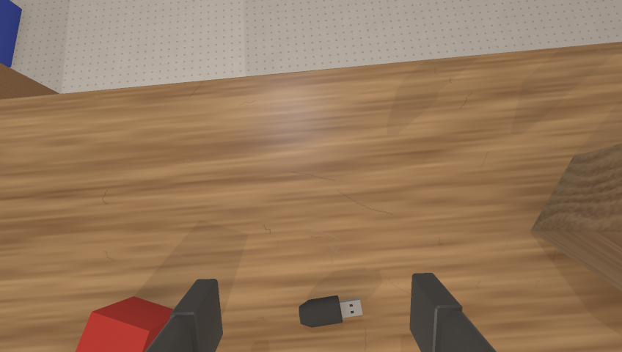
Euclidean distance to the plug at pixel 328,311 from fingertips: 0.055 m.
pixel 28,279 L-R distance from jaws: 0.184 m left.
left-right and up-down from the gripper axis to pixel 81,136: 0.168 m left and 0.060 m up.
